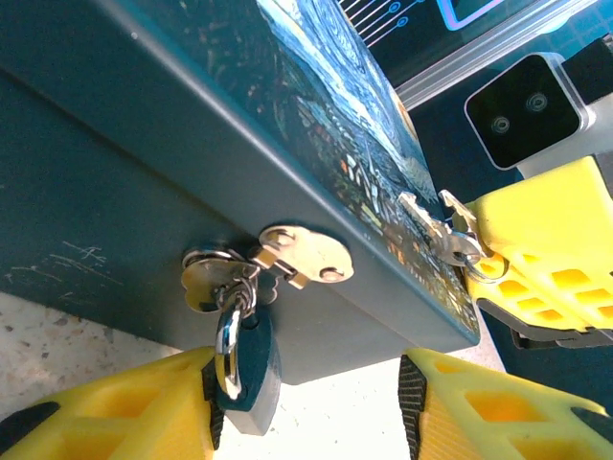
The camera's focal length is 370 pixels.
Looking at the surface at x=422, y=248 and the surface at x=317, y=268, what sits nearer the lens is the surface at x=317, y=268.
Looking at the surface at x=514, y=356 and the surface at x=410, y=314, what sits nearer the lens is the surface at x=410, y=314.
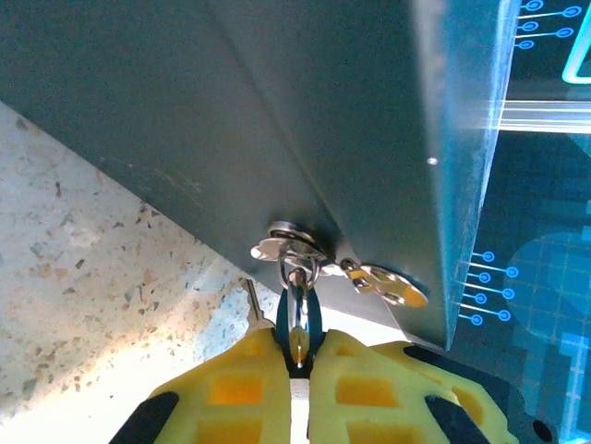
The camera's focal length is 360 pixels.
Looking at the surface at x=70, y=402 and the surface at x=151, y=110, what sits nearer the lens is the surface at x=151, y=110.
Looking at the surface at x=513, y=69 and the surface at x=199, y=173, what sits nearer the lens is the surface at x=199, y=173.
